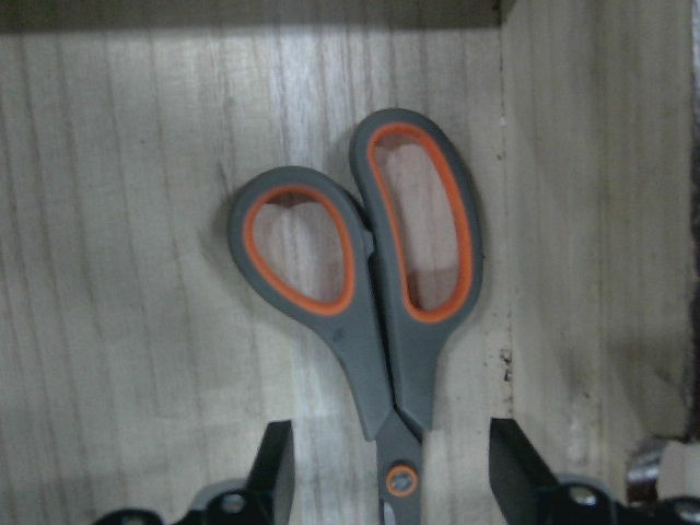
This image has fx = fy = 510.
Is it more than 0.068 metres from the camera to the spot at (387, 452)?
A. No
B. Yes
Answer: B
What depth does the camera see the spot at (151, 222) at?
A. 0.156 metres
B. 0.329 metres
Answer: A
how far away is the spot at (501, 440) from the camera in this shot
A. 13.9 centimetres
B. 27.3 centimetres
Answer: A
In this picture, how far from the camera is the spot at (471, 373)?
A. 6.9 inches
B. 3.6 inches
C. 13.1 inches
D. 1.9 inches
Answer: A
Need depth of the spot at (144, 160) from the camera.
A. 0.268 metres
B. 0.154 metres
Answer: B
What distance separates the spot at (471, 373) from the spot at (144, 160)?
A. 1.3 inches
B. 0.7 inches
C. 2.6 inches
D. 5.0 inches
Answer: D
